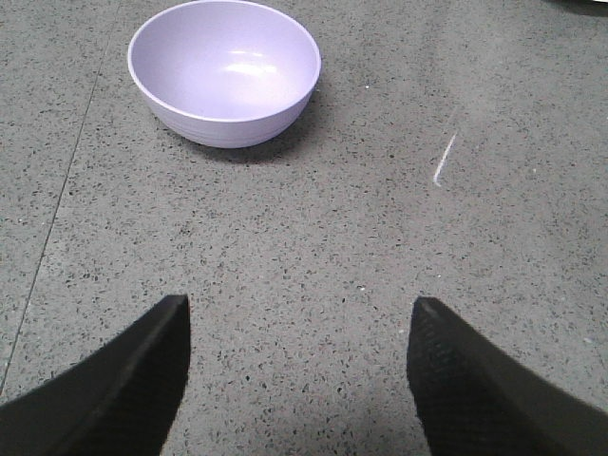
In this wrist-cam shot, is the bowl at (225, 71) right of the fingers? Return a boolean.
false
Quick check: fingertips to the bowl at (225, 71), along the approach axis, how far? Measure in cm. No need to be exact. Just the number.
30
